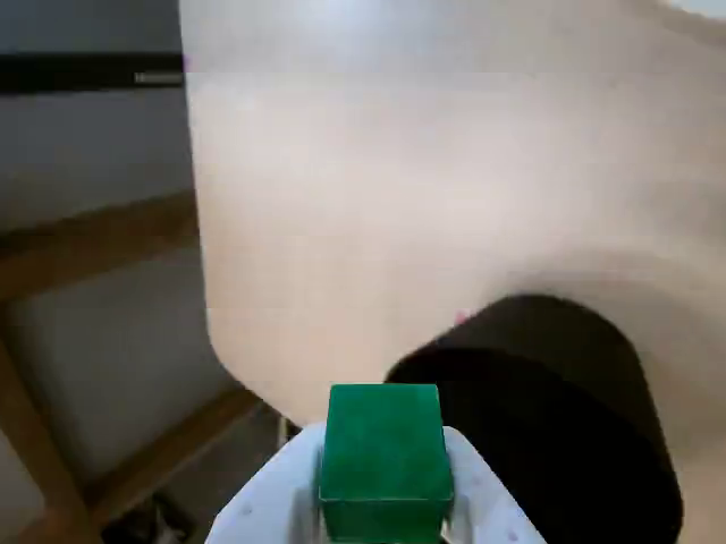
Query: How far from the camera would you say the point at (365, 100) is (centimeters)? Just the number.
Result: 24.8
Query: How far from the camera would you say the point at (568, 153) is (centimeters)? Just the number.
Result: 18.7
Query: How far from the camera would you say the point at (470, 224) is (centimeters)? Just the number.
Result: 23.3
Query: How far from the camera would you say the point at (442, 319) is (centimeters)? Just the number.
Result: 27.1
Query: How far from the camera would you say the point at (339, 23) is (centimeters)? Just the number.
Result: 24.1
